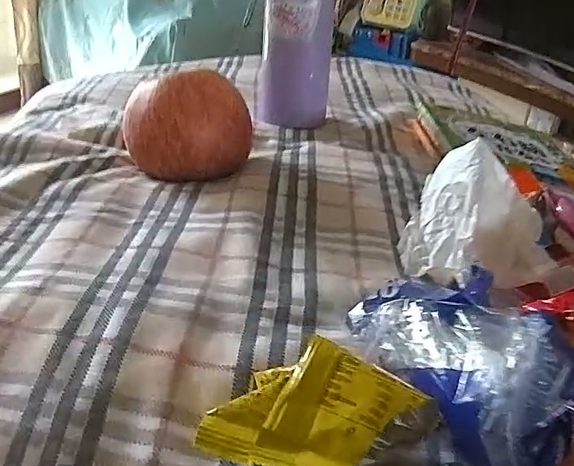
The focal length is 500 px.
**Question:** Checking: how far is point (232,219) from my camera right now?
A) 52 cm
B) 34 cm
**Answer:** B

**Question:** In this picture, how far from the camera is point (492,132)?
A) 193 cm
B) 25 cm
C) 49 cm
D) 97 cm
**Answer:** C

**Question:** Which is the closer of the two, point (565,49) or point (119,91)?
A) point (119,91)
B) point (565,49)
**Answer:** A

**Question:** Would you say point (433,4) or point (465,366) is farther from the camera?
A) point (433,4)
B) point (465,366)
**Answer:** A

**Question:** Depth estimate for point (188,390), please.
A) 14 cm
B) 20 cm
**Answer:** B

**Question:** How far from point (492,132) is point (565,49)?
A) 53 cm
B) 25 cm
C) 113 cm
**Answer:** C

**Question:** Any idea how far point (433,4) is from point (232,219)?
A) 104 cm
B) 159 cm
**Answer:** B

